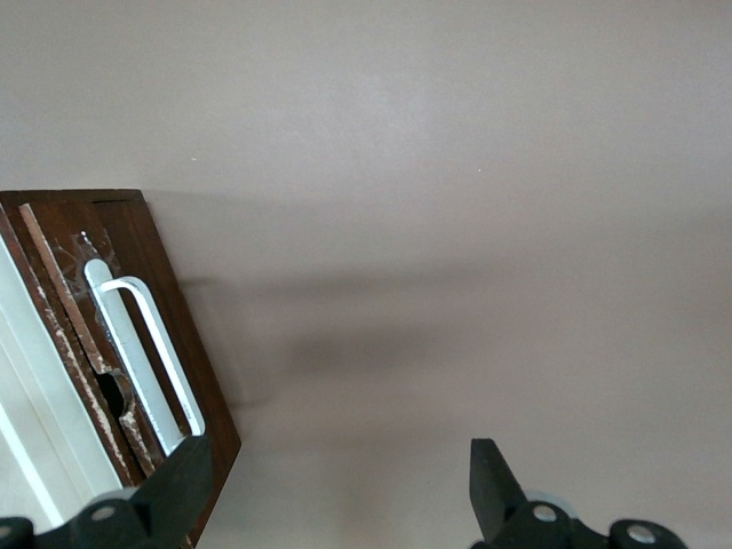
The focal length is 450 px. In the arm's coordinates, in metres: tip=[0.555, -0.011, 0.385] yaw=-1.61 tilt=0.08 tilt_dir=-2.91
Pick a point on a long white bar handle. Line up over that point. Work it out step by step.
Long white bar handle: pixel (100, 279)
Where the gripper would land: (350, 247)
Gap right in the image ≈ -0.216 m
Gap up in the image ≈ 0.002 m
Image right, in the arm's axes = (cos(yaw), sin(yaw)) = (cos(-1.61), sin(-1.61)) = (-0.039, -0.999)
Image up, in the arm's axes = (-sin(yaw), cos(yaw)) = (0.999, -0.039)
Move = gap right · image right + gap up · image up = -0.216 · (-0.039, -0.999) + 0.002 · (0.999, -0.039) = (0.010, 0.216) m
Goal = tip + move = (0.555, -0.011) + (0.010, 0.216) = (0.565, 0.205) m
Length of the move = √(0.010² + 0.216²) = 0.216 m
Lined up already (within 0.02 m)? 0.216 ≥ 0.02, so no
